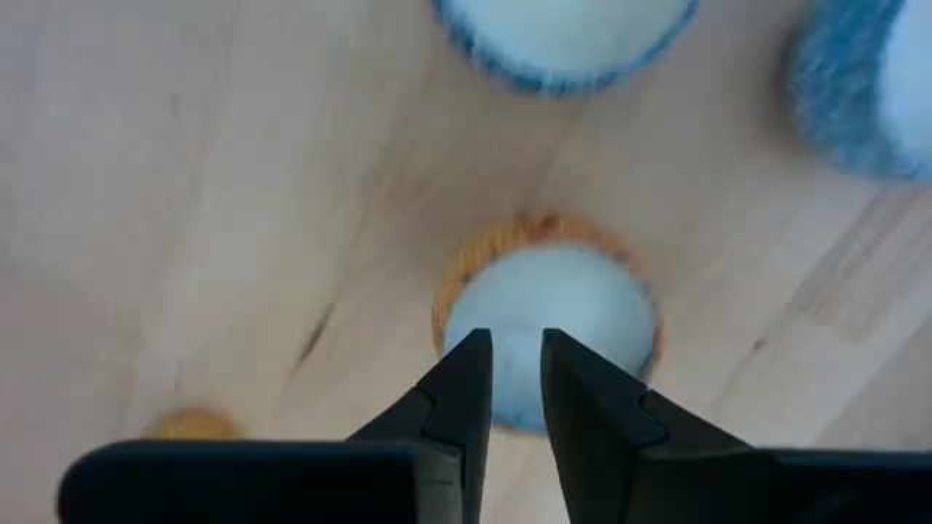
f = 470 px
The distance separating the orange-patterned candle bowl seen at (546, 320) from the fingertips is 0.012 m.
